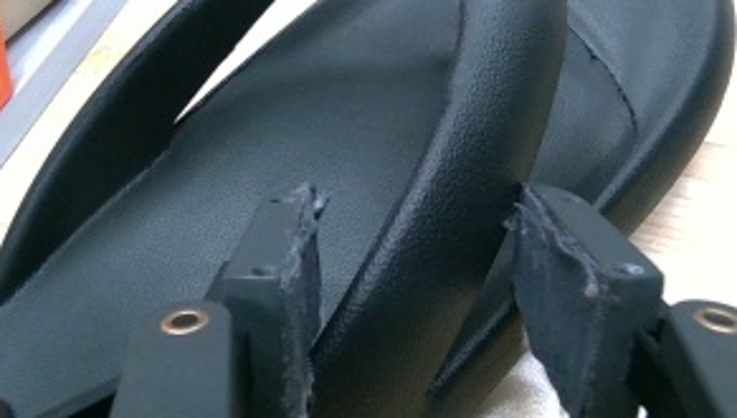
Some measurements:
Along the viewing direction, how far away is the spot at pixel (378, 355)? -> Close to 3.3 in.
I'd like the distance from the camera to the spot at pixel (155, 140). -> I'd say 6.6 in.
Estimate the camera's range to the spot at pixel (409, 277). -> Approximately 3.3 in.
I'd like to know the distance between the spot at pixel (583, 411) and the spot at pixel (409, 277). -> I get 1.2 in.
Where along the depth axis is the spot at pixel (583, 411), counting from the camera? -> The depth is 2.9 in.
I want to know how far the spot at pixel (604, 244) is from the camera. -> 2.9 in or so.
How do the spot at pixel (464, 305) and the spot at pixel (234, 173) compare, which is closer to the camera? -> It looks like the spot at pixel (464, 305) is nearer.
